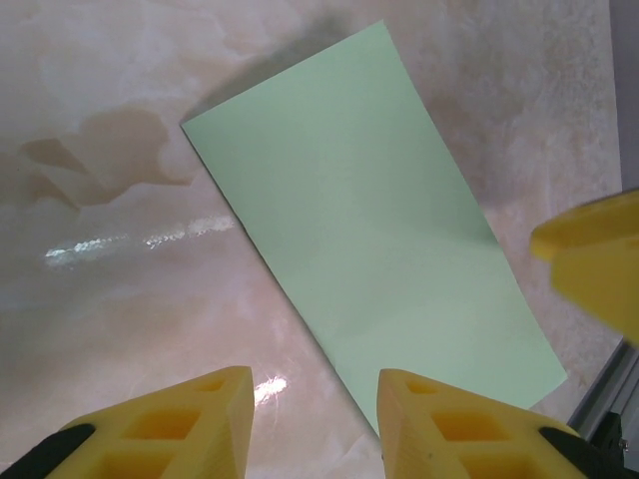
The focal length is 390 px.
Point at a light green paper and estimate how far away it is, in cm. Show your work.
Position in the image: (331, 164)
Edges: (290, 299), (475, 203)
Apparent size = √((475 - 290)² + (299 - 203)²) = 208 px
Real size ≈ 8.8 cm
Distance = focal length · real size / apparent size = 390 · 8.8 / 208 = 16.5 cm
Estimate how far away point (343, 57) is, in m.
0.146
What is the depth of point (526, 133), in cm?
31.2
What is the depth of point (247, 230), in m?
0.147
